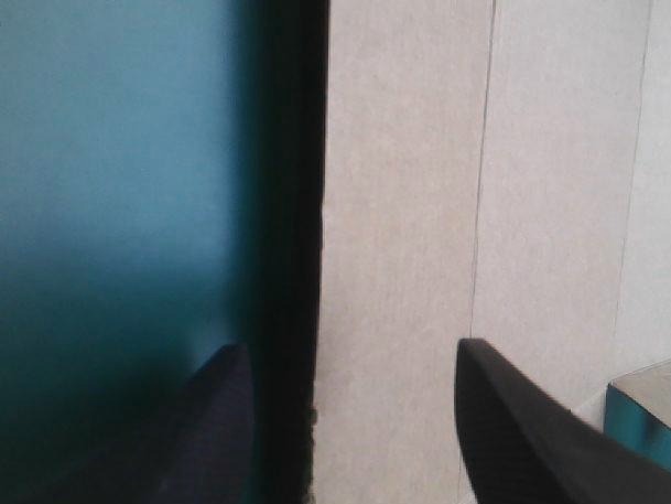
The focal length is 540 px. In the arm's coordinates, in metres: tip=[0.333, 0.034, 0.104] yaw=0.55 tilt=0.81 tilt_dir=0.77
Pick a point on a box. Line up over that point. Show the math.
Box: pixel (441, 221)
Where the gripper would land: (262, 342)
Error right in the image: about 0.077 m
Error up in the image: about 0.021 m
Image right, in the arm's axes = (cos(yaw), sin(yaw)) = (cos(0.55), sin(0.55)) = (0.853, 0.523)
Image up, in the arm's axes = (-sin(yaw), cos(yaw)) = (-0.523, 0.853)
Move = error right * image right + error up * image up = 0.077 * (0.853, 0.523) + 0.021 * (-0.523, 0.853) = (0.055, 0.058) m
Target = tip + move = (0.333, 0.034) + (0.055, 0.058) = (0.388, 0.092) m
Length of the move = sqrt(0.055^2 + 0.058^2) = 0.080 m
Lined up to begin with (within 0.02 m)? 0.080 >= 0.02, so no
